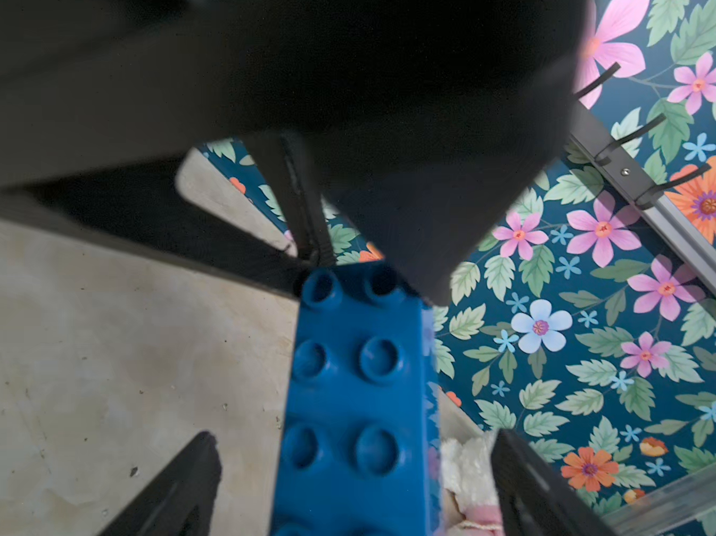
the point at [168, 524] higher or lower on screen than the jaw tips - lower
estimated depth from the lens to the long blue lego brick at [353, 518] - 6.5 centimeters
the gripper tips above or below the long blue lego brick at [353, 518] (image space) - above
